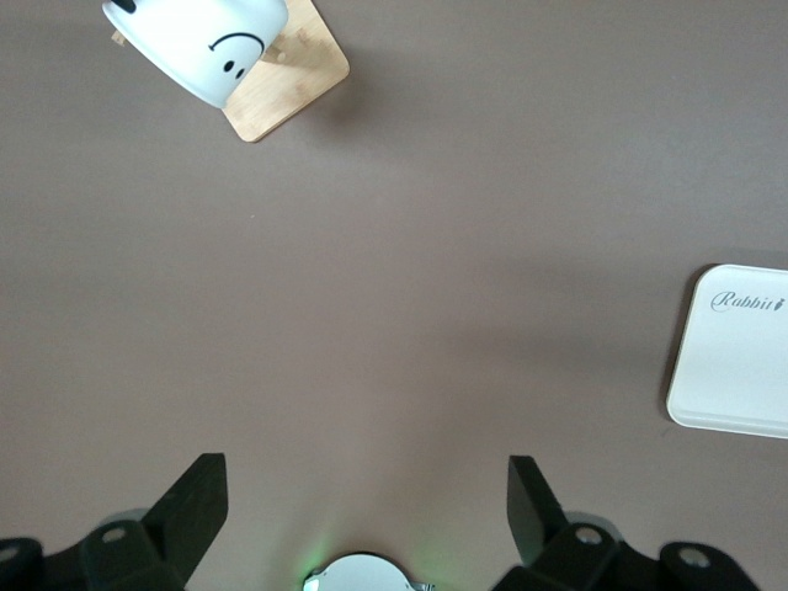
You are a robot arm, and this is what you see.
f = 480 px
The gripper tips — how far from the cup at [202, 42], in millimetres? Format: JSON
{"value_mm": 289}
